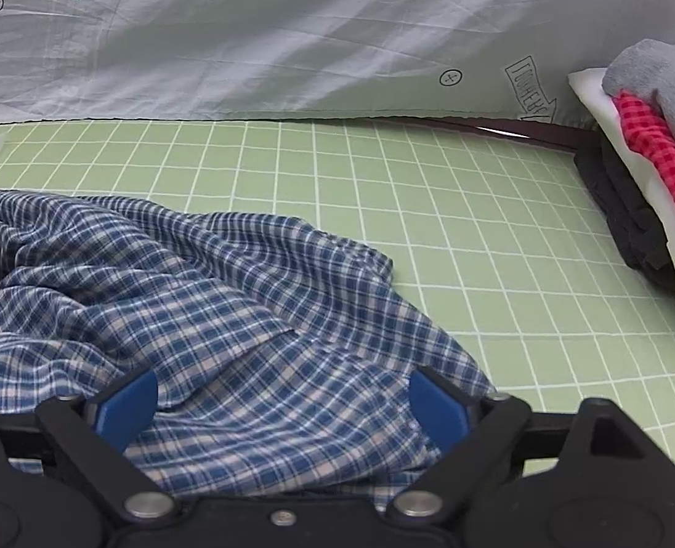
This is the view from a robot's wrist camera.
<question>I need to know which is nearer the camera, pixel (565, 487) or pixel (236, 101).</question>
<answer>Pixel (565, 487)</answer>
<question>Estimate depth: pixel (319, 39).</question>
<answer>About 44.4 cm</answer>
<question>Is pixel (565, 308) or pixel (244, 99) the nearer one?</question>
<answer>Pixel (565, 308)</answer>
